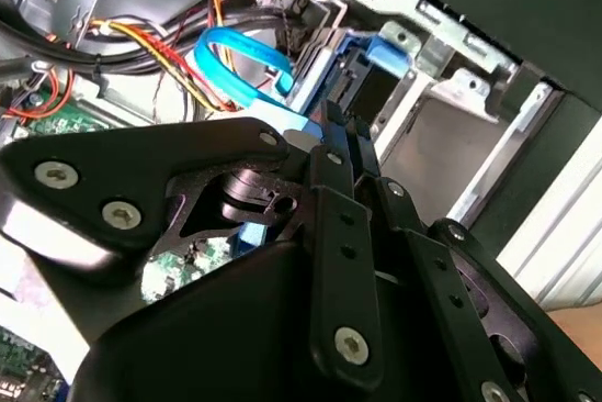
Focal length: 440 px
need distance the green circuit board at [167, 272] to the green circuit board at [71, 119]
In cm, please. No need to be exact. 14 cm
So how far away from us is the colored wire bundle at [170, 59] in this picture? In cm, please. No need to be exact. 24 cm
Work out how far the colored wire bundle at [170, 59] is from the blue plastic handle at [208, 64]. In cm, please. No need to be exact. 10 cm
